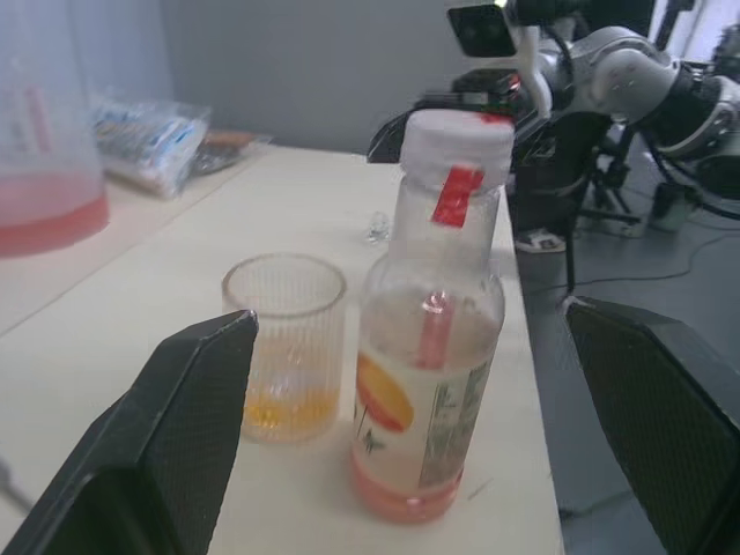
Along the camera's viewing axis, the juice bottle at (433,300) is 183 mm out.
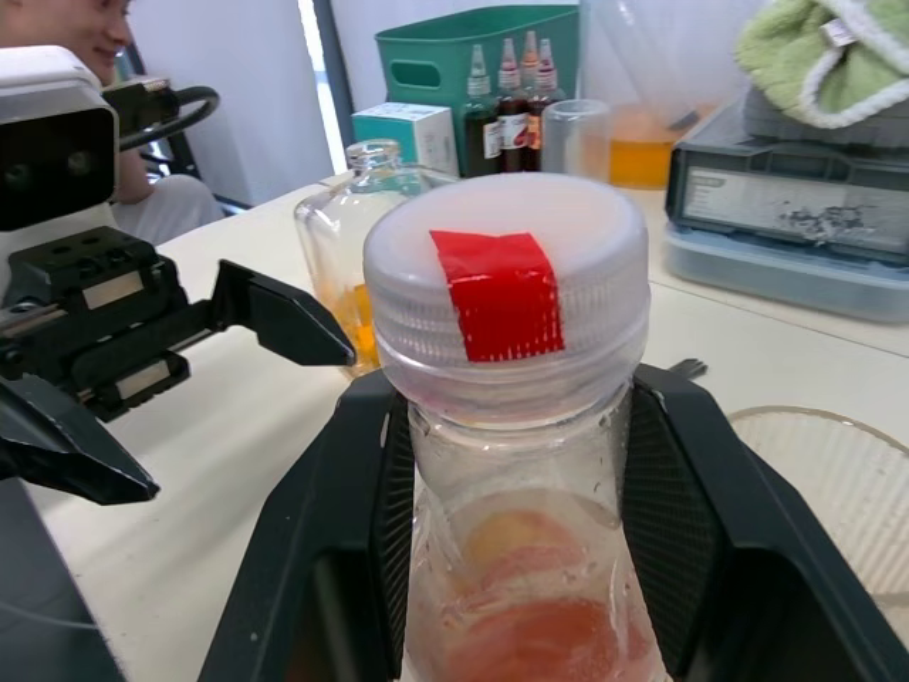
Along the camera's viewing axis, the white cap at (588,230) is 67 mm out.
